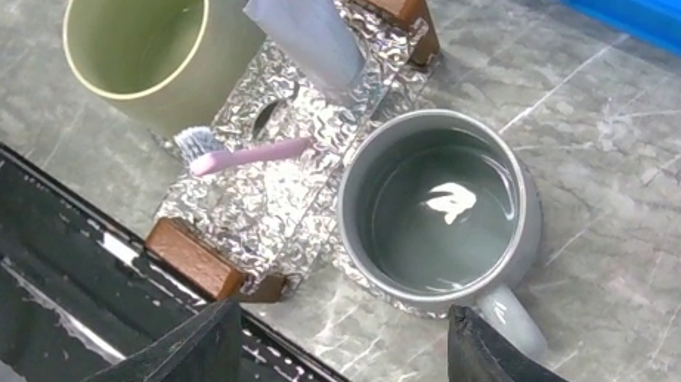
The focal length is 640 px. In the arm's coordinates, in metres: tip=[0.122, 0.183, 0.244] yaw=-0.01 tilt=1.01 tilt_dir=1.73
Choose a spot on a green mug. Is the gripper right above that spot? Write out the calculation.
Green mug: pixel (158, 31)
Spot straight below the gripper: (464, 312)
Gap right in the image ≈ -0.197 m
Gap up in the image ≈ 0.186 m
Image right, in the arm's axes = (cos(yaw), sin(yaw)) = (cos(-0.01), sin(-0.01)) = (1.000, -0.010)
Image up, in the arm's axes = (-sin(yaw), cos(yaw)) = (0.010, 1.000)
Move = gap right × image right + gap up × image up = -0.197 × (1.000, -0.010) + 0.186 × (0.010, 1.000) = (-0.195, 0.188) m
New position = tip + move = (0.122, 0.183) + (-0.195, 0.188) = (-0.073, 0.371) m
Length of the move = √((-0.195)² + 0.188²) = 0.271 m
Lined up (within 0.02 m)? 0.271 ≥ 0.02, so no
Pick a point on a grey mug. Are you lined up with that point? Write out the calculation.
Grey mug: pixel (437, 208)
Spot straight below the gripper: (464, 312)
Gap right in the image ≈ -0.014 m
Gap up in the image ≈ 0.061 m
Image right, in the arm's axes = (cos(yaw), sin(yaw)) = (cos(-0.01), sin(-0.01)) = (1.000, -0.010)
Image up, in the arm's axes = (-sin(yaw), cos(yaw)) = (0.010, 1.000)
Move = gap right × image right + gap up × image up = -0.014 × (1.000, -0.010) + 0.061 × (0.010, 1.000) = (-0.013, 0.061) m
New position = tip + move = (0.122, 0.183) + (-0.013, 0.061) = (0.109, 0.244) m
Length of the move = √((-0.013)² + 0.061²) = 0.062 m
Lined up (within 0.02 m)? 0.062 ≥ 0.02, so no
